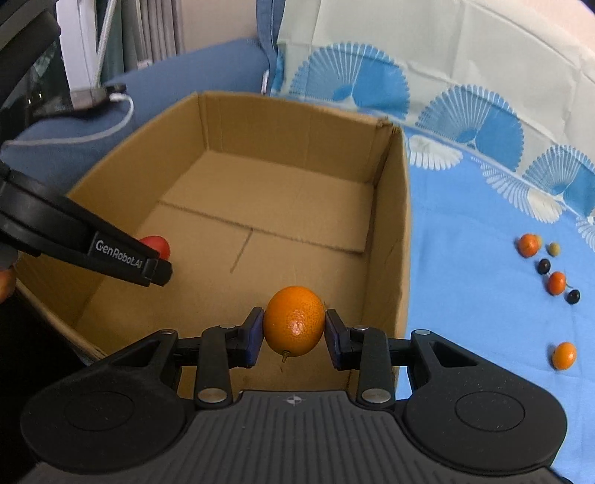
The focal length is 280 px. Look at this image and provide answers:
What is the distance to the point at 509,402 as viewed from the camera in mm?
43

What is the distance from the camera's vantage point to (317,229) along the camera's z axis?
1.047 feet

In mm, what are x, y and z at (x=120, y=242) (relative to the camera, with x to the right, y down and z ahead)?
(-81, -3, 111)

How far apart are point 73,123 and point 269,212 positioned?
28.1 centimetres

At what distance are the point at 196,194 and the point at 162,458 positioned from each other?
13.62 inches

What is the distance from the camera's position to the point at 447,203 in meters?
0.41

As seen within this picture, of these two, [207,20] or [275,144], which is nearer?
[275,144]

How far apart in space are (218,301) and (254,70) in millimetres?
496

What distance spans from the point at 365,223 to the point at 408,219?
134 mm

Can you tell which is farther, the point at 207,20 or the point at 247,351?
the point at 207,20

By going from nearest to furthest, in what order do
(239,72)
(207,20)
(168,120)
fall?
(168,120)
(239,72)
(207,20)

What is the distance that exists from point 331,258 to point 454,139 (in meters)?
0.47

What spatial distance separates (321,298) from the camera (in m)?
0.26

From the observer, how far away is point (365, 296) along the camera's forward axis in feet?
0.85

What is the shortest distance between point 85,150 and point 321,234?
11.58 inches

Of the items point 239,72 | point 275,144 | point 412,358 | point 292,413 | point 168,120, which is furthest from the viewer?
point 239,72

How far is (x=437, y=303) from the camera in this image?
0.959ft

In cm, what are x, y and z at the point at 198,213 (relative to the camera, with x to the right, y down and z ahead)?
(-11.9, -4.4, 32.5)

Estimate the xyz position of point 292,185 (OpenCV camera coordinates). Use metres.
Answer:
(-0.004, -0.085, 0.367)

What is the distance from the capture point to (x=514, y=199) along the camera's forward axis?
0.44m

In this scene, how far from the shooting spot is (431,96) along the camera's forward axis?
1.584 feet

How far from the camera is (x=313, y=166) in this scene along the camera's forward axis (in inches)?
15.11
